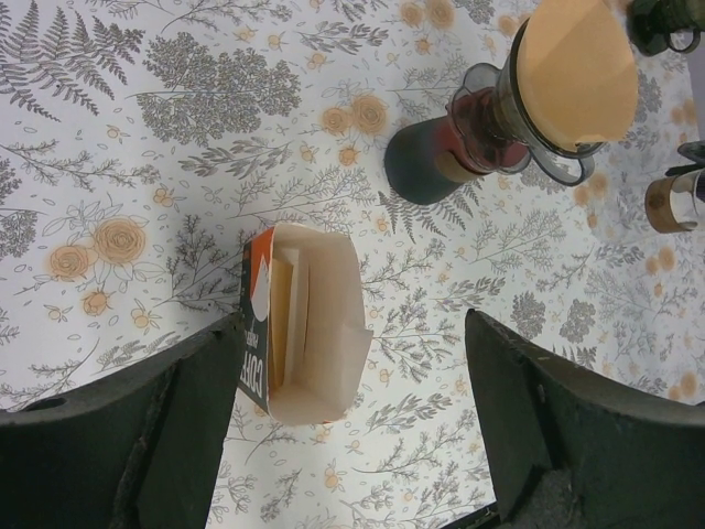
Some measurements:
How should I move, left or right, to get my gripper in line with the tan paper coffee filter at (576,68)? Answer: right
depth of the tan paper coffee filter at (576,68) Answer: approximately 28.6 centimetres
